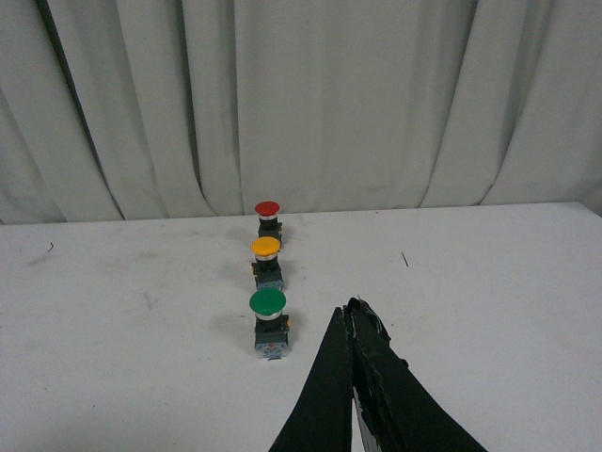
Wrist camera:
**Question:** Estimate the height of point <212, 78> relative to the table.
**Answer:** 253 mm

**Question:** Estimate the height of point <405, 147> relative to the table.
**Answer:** 129 mm

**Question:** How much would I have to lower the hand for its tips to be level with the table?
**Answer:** 273 mm

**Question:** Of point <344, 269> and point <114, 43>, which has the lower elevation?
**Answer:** Point <344, 269>

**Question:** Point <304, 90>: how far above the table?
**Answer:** 229 mm

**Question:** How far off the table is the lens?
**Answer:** 344 mm

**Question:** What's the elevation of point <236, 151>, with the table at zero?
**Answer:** 133 mm

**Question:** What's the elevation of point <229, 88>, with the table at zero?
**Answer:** 237 mm

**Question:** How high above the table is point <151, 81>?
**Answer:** 254 mm

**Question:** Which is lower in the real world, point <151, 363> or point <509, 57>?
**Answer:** Point <151, 363>

